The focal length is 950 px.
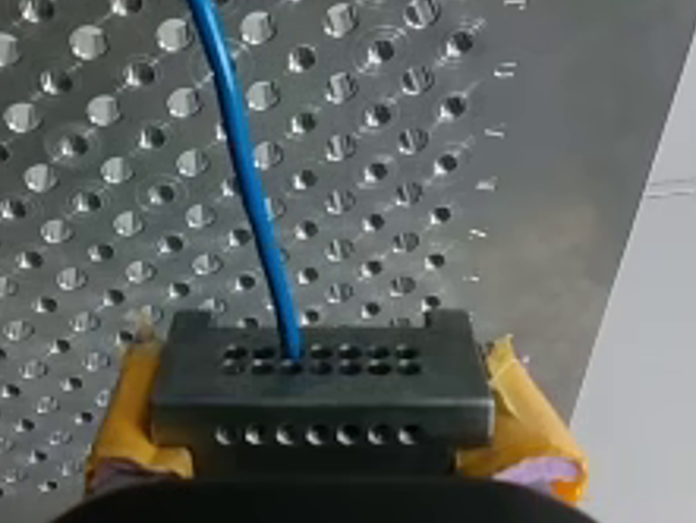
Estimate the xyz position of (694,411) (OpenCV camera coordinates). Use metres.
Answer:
(0.357, 0.154, 1.005)

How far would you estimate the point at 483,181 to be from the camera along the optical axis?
0.277 meters

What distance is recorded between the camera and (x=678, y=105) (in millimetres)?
1188

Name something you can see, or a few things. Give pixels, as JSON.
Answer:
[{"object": "blue cable", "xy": [237, 124]}]

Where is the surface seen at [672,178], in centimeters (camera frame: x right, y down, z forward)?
(42.8, -11.1, 127.5)

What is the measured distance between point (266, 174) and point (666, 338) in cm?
90.9

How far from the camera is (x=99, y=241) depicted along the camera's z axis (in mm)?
270

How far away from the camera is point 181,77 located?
0.234 meters

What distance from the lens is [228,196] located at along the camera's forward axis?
0.265 meters

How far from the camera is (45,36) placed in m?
0.220

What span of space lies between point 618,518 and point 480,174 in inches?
28.56

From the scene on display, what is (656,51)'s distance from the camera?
25.4cm

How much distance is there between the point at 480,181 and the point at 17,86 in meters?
0.130

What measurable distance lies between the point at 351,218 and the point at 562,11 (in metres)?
0.083

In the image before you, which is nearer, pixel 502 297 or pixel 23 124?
pixel 23 124

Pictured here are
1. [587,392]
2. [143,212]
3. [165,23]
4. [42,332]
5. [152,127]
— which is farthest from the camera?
[587,392]

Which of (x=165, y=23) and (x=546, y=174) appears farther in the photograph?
(x=546, y=174)

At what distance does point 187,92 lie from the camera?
0.780ft
